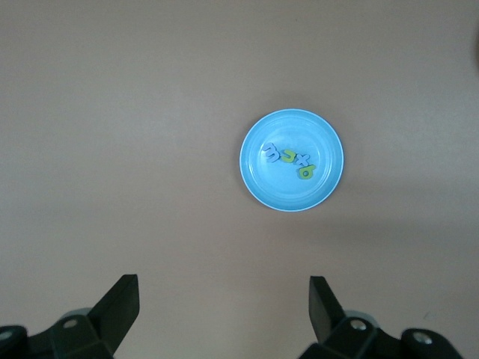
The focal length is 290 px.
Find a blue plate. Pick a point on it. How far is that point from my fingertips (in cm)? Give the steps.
Where the fingertips would meet: at (223, 292), depth ≈ 16.4 cm
Blue plate: at (292, 156), depth ≈ 57.7 cm
Forward = object depth − fingertip depth = 57.7 − 16.4 = 41.3 cm
Right of the fingertips ≈ 11.0 cm
Down from the fingertips ≈ -11.4 cm
Straight-line distance = √(forward² + right² + down²) = √(41.3² + 11.0² + (-11.4)²) = 44.2 cm
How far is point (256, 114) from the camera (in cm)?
58.5
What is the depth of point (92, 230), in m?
0.640
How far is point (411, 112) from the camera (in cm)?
55.9
